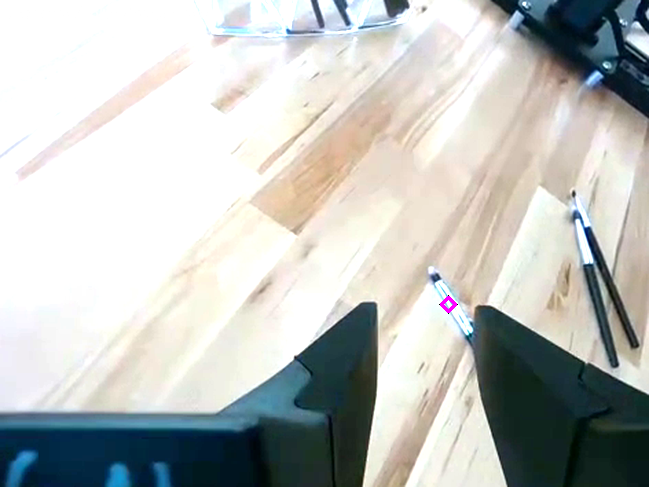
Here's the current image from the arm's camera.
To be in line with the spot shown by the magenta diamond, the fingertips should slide 27 mm right.
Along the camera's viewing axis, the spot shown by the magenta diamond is 304 mm out.
